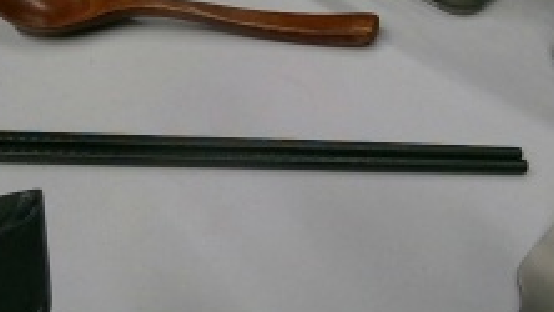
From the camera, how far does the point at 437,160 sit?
0.175 meters

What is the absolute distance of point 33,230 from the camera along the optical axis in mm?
75

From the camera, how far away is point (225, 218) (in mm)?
170

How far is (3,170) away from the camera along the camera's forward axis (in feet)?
0.635

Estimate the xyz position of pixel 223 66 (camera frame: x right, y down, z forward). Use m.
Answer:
(-0.022, -0.036, 0.220)

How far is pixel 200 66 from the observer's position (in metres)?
0.221

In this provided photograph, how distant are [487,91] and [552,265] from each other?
70 millimetres

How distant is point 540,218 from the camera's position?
159 mm

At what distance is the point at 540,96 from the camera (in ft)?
0.626

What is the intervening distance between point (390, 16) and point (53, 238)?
15.8cm

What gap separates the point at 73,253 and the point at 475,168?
0.129 m

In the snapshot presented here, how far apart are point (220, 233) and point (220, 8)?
0.110 metres

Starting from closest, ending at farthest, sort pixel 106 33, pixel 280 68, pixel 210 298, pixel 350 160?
pixel 210 298
pixel 350 160
pixel 280 68
pixel 106 33

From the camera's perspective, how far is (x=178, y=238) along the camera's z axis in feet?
0.547

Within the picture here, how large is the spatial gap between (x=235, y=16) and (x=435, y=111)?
0.093m

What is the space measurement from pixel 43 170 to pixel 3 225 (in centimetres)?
13.4

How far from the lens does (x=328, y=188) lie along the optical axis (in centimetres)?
17.4

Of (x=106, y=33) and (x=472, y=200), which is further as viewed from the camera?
(x=106, y=33)

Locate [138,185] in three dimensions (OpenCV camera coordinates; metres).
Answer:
(-0.047, 0.010, 0.183)

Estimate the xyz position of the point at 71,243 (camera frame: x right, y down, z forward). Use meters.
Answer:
(-0.066, 0.028, 0.169)

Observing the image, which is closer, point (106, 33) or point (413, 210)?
point (413, 210)

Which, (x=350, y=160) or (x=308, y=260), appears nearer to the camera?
(x=308, y=260)

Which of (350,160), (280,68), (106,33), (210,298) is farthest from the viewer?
(106,33)
